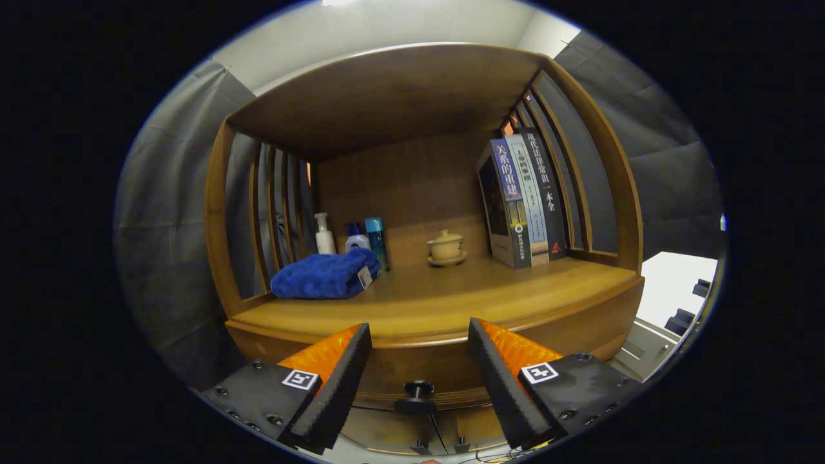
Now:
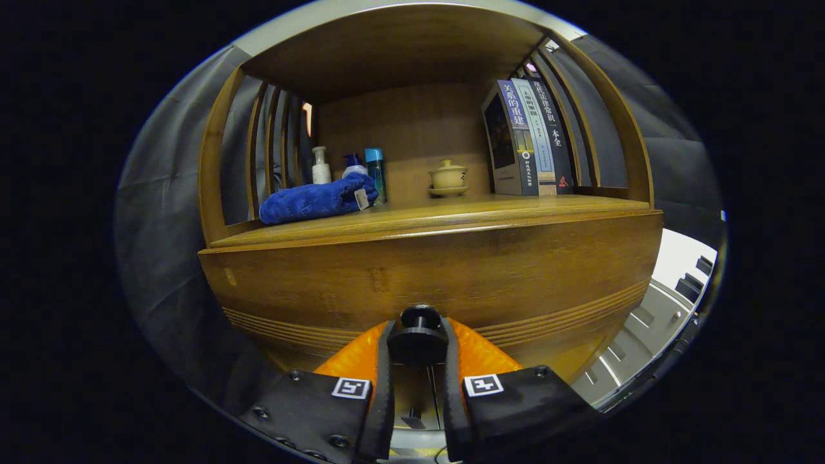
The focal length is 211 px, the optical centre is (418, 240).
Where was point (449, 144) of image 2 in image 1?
[446, 207]
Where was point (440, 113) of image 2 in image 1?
[435, 172]
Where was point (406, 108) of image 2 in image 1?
[401, 169]
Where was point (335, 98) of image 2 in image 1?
[332, 156]
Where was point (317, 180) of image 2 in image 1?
[322, 249]
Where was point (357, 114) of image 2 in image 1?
[354, 175]
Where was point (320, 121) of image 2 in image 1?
[318, 180]
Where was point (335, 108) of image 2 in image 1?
[332, 166]
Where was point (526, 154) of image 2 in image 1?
[519, 228]
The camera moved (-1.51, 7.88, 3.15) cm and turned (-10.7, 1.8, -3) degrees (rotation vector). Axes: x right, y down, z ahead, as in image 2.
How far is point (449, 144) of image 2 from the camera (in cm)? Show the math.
Same point in image 1: (446, 207)
Lens distortion: too large to triangulate
Depth by eye ≈ 46.6 cm
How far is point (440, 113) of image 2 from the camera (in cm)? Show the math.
Same point in image 1: (435, 172)
Lens distortion: too large to triangulate
Depth by eye ≈ 44.2 cm
